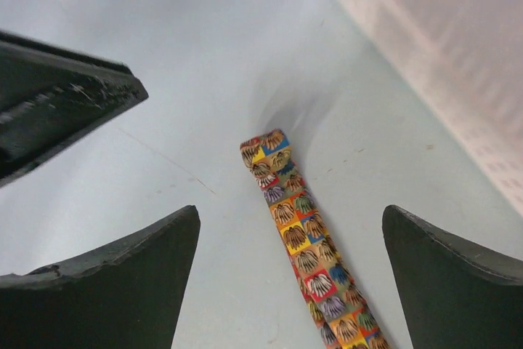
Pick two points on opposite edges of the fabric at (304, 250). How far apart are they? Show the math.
True span ≈ 3.9 cm
Edges: (289, 258), (330, 238)
Span in pixels = √((330 − 289)² + (258 − 238)²) = 46 px
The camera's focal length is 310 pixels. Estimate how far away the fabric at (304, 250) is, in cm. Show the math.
Depth = focal length × true span ÷ span in pixels = 310 × 3.9 ÷ 46 = 26.3 cm
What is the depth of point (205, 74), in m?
0.295
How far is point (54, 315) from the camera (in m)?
0.060
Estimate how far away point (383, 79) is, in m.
0.271
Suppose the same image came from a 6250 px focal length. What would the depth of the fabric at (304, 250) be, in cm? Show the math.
Depth = focal length × true span ÷ span in pixels = 6250 × 3.9 ÷ 46 = 529.9 cm
